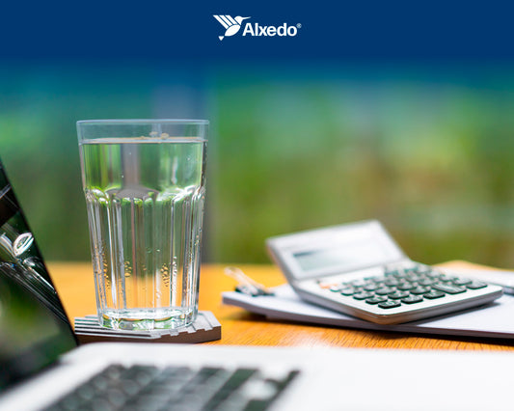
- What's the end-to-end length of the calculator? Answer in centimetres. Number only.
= 17.3
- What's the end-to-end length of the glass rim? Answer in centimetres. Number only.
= 8.2
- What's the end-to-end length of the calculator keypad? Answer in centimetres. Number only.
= 11.4
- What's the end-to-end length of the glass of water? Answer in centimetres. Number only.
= 12.9
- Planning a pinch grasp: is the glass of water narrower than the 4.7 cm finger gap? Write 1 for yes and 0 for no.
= 0
